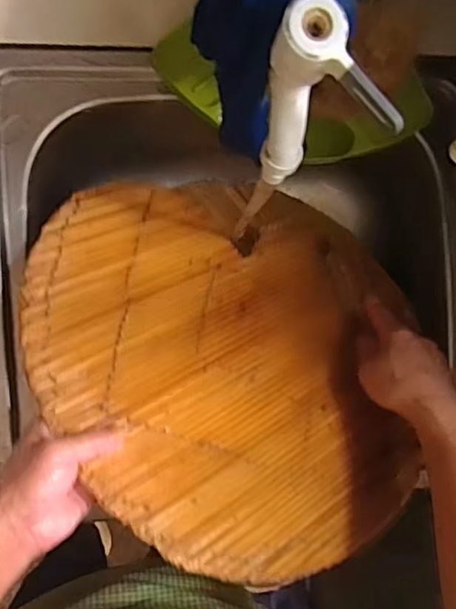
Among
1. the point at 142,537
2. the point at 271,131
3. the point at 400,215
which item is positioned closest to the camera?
the point at 271,131

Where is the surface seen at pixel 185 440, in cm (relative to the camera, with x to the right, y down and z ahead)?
(-3.3, 10.8, 43.4)

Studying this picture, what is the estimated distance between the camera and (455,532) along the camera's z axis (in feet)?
1.228

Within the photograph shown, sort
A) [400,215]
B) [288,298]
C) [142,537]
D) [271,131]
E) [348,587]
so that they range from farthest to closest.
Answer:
[348,587] → [400,215] → [288,298] → [142,537] → [271,131]

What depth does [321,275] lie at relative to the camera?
573 millimetres

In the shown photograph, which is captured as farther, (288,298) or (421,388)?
(288,298)

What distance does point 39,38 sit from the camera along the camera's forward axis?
0.531 m

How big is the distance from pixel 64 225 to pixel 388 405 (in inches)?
12.12

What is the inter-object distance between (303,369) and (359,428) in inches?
2.90

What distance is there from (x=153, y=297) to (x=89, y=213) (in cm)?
9.1

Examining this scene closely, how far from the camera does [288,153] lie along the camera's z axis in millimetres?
346

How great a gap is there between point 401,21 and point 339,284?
0.744ft

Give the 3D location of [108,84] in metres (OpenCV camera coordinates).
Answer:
(-0.107, -0.194, 0.537)

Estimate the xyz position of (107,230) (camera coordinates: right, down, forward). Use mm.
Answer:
(-103, -60, 493)

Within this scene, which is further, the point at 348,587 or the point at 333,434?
the point at 348,587

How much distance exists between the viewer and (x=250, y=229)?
558mm

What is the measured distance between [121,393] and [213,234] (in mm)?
187

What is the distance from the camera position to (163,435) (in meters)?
0.428

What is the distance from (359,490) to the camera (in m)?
0.481

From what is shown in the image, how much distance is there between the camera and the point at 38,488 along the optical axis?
14.21 inches

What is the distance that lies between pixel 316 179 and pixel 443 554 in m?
0.444

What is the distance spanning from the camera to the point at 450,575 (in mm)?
370
